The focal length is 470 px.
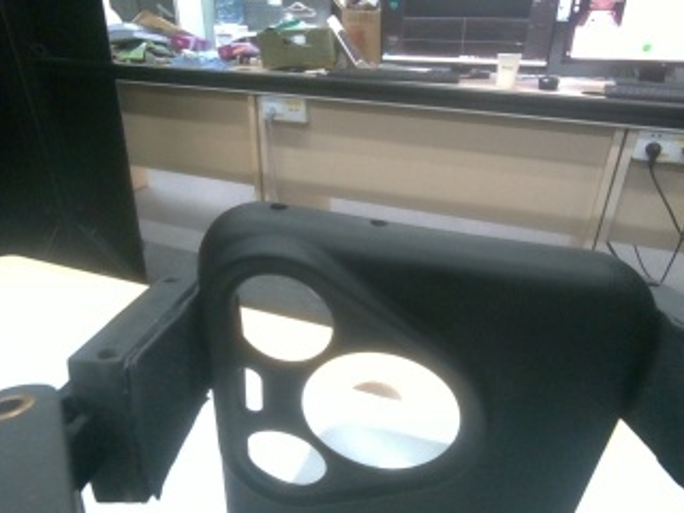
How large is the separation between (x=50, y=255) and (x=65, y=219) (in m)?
0.14

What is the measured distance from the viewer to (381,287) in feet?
0.26

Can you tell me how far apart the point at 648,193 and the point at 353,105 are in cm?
93.5

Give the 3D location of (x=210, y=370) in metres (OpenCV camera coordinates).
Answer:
(-0.027, 0.024, 0.097)

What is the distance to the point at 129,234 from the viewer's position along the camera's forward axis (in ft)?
4.79

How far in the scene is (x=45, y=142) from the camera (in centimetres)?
133.8

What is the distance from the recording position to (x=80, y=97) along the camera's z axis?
1.30m

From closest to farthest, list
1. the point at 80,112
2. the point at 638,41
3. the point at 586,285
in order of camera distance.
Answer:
the point at 586,285 → the point at 80,112 → the point at 638,41

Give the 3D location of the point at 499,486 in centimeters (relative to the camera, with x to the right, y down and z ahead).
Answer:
(3.0, 4.5, 8.9)

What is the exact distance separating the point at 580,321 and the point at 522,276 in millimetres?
13

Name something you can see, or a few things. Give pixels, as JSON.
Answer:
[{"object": "black phone case", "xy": [420, 375]}]

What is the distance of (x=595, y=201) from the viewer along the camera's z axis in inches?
55.46

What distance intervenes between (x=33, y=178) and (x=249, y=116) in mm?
692

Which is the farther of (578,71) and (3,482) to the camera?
(578,71)

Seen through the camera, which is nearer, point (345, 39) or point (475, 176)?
point (475, 176)

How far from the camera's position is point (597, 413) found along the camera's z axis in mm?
81

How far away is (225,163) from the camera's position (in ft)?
5.87

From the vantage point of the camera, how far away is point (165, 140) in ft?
6.00
